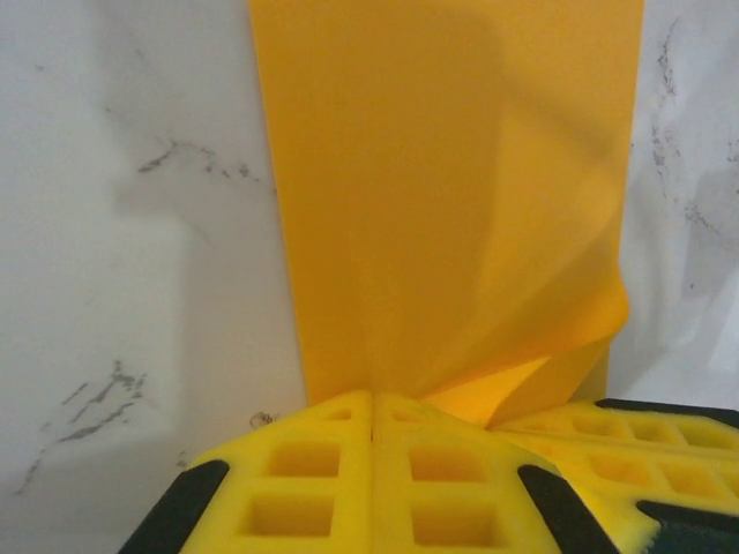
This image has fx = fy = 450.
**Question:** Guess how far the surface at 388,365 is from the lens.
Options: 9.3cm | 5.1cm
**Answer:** 9.3cm

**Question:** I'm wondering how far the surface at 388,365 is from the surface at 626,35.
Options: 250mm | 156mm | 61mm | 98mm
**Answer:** 98mm

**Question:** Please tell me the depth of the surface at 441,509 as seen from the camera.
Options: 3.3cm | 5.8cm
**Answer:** 5.8cm

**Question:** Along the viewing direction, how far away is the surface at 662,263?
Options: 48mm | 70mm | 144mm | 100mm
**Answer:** 144mm

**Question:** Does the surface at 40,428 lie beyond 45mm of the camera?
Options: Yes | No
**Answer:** Yes

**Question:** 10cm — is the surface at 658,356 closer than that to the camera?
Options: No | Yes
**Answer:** No

